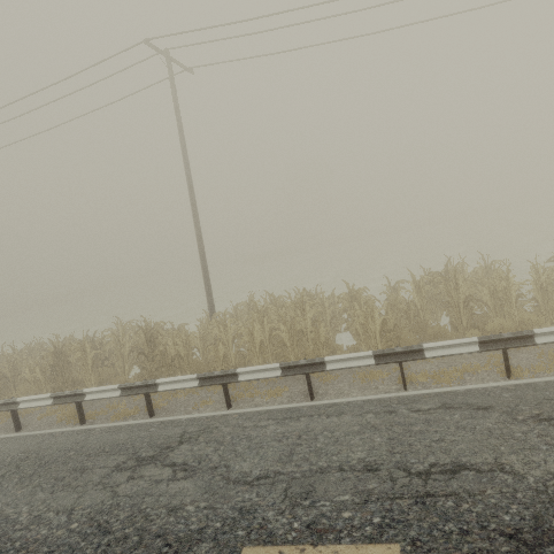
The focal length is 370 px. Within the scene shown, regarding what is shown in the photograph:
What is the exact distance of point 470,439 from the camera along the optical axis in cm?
531

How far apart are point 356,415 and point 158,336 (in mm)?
7107

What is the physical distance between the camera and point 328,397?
26.9 ft

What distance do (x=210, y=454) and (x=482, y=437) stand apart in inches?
173

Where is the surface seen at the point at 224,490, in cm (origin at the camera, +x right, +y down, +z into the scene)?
(-72, 304, 563)

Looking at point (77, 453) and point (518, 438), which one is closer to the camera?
point (518, 438)

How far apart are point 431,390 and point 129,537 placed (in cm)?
541

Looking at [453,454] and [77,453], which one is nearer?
[453,454]

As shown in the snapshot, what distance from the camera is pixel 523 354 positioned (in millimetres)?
7970

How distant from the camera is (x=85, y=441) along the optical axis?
28.1 ft

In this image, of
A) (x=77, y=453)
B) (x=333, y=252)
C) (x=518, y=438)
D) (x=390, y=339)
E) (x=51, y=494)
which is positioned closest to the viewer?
(x=518, y=438)

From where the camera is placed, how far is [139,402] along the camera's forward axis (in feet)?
35.2

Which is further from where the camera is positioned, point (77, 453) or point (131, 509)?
point (77, 453)

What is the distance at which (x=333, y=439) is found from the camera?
245 inches

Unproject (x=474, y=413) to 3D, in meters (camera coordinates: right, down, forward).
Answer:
(3.25, 2.22, 5.96)

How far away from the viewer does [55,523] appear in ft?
19.3

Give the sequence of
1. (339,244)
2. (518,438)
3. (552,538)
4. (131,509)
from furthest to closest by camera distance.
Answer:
(339,244) → (131,509) → (518,438) → (552,538)

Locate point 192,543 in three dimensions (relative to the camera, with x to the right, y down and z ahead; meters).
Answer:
(-0.98, 3.18, 4.79)

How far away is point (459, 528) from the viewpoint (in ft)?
13.0

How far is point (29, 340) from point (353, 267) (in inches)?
1148

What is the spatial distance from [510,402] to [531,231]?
110 feet
